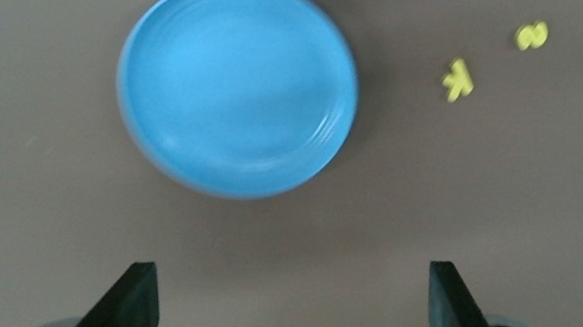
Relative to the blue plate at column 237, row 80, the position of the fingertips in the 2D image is lower.
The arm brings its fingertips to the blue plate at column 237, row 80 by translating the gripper 3 inches left, 2 inches up and 10 inches forward.
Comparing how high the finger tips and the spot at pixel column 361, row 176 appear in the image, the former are lower.
